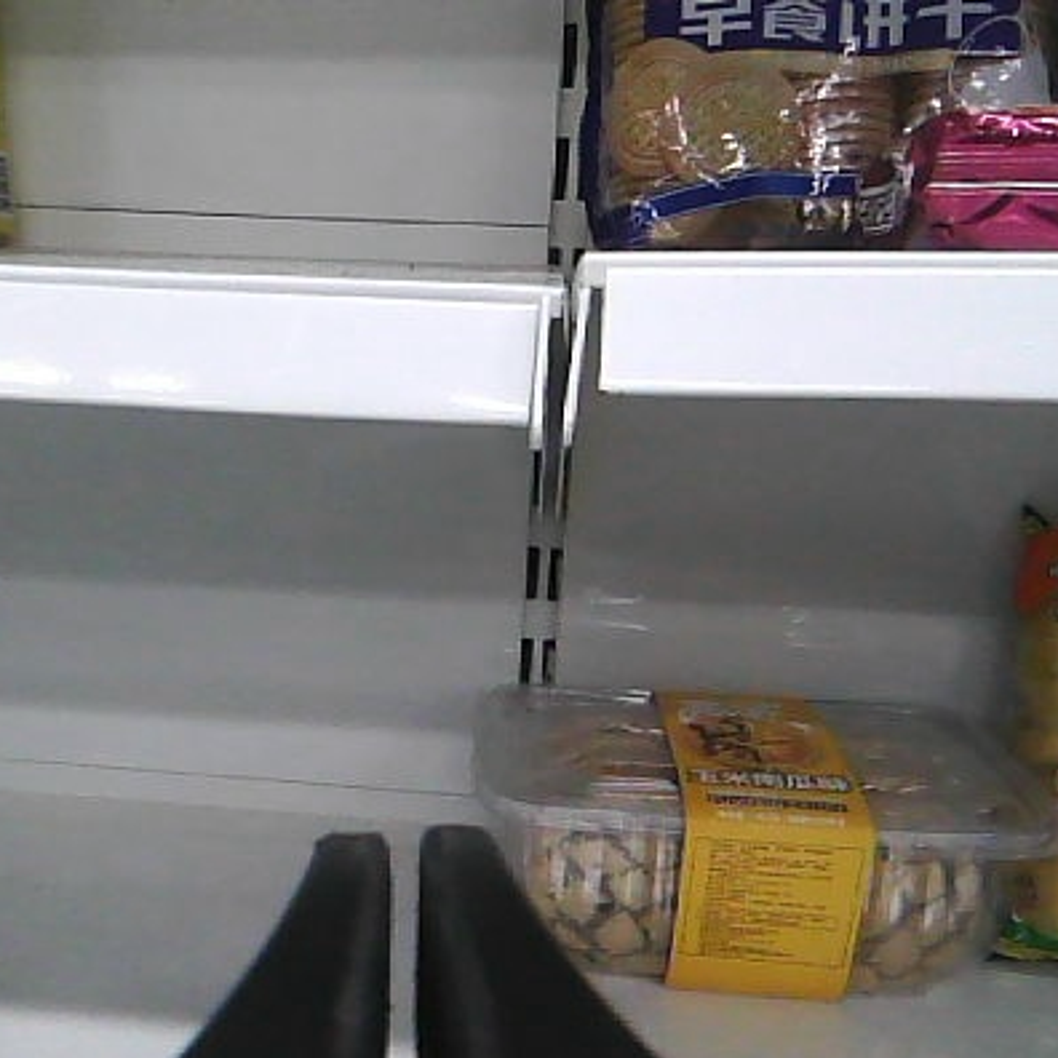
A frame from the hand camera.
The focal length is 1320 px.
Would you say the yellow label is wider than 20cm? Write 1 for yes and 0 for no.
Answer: 0
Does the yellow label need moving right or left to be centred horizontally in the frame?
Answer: Left
